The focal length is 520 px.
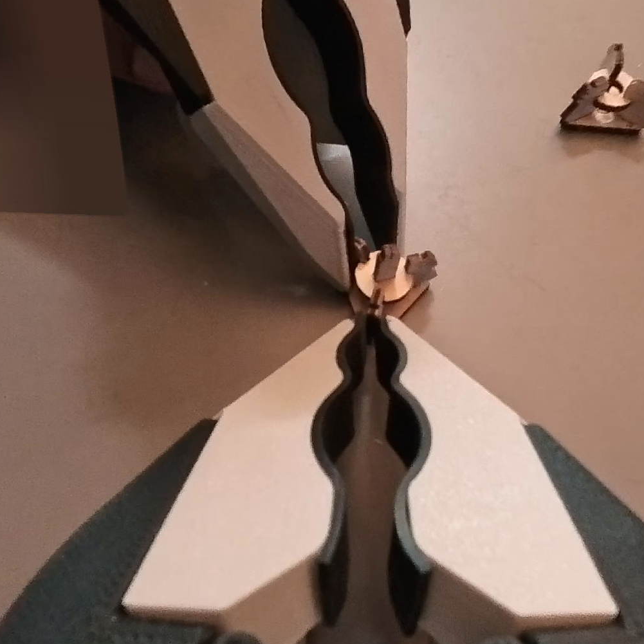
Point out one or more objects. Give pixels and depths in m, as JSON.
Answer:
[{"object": "assembly", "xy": [394, 280], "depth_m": 0.158}]

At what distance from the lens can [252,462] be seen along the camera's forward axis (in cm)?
8.5

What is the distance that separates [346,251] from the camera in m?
0.16

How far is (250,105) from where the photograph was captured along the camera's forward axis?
13.3 cm

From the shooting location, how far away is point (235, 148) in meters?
0.14

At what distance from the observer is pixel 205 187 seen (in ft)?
0.63

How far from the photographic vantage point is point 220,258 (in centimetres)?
18.0

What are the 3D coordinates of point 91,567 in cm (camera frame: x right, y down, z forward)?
(-3.0, 3.3, 7.0)

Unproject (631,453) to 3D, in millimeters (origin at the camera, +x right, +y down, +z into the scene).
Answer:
(93, 40, 143)

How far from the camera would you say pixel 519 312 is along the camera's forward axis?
164 millimetres

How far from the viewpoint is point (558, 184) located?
0.18m
